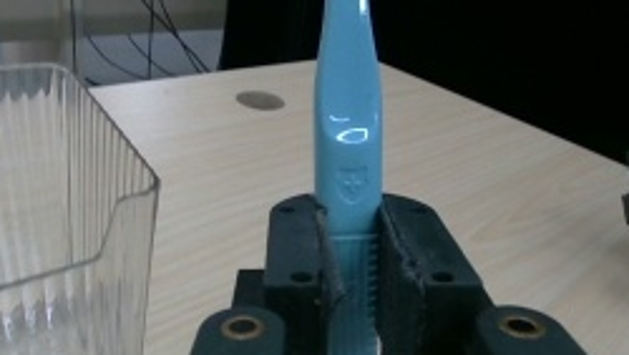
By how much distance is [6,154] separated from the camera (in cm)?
21.7

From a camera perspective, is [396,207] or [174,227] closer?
[396,207]

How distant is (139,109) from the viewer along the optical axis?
469 mm

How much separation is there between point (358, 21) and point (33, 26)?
1.597 meters

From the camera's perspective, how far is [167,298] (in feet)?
0.896

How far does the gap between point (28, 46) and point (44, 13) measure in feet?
0.321

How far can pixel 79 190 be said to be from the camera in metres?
0.224

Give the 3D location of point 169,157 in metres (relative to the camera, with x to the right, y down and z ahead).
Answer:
(-0.107, -0.015, 0.404)

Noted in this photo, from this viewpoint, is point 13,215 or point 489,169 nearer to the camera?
point 13,215

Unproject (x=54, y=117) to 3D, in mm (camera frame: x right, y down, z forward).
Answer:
(-106, -25, 222)

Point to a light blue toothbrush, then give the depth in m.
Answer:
(348, 139), 0.095 m

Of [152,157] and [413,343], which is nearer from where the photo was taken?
[413,343]

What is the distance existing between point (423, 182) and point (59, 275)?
332 mm

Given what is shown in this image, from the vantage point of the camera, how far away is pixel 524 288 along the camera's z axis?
338mm

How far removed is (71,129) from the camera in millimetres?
219

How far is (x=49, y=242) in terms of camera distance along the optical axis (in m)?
0.241

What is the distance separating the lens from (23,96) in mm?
213
